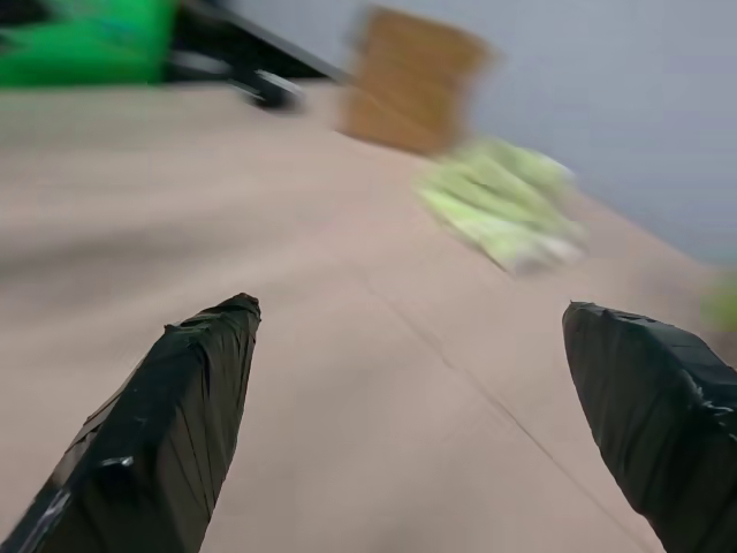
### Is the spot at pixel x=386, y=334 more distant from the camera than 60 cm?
No.

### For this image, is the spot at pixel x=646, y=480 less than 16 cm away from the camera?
Yes.

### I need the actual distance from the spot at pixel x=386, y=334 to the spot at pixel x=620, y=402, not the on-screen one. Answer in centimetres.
About 24.2 cm.

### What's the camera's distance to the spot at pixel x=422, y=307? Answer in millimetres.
About 352 mm.

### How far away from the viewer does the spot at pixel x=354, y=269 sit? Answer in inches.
About 14.6 in.

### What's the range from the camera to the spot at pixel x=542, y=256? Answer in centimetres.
About 44.4 cm.

